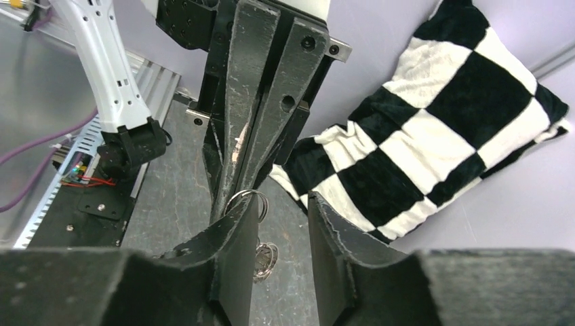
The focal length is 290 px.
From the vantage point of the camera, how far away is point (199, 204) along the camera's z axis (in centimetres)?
61.0

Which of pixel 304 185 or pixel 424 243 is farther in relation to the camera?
pixel 424 243

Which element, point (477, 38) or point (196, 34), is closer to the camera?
point (196, 34)

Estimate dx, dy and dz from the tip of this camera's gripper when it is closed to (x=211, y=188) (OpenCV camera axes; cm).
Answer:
(-4.3, -0.2, 2.7)

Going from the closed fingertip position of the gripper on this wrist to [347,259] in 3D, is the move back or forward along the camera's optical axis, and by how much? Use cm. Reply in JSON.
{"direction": "back", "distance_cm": 8.3}

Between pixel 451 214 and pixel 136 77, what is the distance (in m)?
0.871

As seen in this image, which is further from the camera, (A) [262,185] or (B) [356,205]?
(A) [262,185]

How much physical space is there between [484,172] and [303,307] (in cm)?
51.9

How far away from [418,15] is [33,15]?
0.796 metres

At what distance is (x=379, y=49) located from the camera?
691mm

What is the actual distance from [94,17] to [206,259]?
44.1 cm

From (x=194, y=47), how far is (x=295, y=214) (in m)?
0.541

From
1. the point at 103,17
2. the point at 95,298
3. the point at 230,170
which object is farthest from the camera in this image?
the point at 103,17

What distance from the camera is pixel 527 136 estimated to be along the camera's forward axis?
2.078 ft

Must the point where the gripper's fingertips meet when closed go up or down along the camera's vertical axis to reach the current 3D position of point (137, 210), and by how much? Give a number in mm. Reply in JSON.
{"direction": "down", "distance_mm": 68}

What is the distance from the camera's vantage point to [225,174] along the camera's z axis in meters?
0.150

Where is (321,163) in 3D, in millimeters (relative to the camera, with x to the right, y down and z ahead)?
(89, -2, 735)

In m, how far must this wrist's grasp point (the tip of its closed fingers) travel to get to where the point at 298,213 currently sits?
0.612

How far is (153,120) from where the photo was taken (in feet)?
1.538

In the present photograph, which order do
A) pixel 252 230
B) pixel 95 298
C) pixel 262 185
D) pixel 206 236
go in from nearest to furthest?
pixel 95 298
pixel 206 236
pixel 252 230
pixel 262 185

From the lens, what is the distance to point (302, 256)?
69.2 cm

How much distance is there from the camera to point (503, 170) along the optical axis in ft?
2.344

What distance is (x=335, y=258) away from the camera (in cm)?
7.4

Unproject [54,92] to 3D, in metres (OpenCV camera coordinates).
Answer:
(-0.441, -0.137, 0.553)

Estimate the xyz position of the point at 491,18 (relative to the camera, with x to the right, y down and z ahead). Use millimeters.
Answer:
(440, -310, 620)

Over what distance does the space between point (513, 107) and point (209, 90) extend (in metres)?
0.654

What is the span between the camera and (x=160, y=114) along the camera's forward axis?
2.173 feet
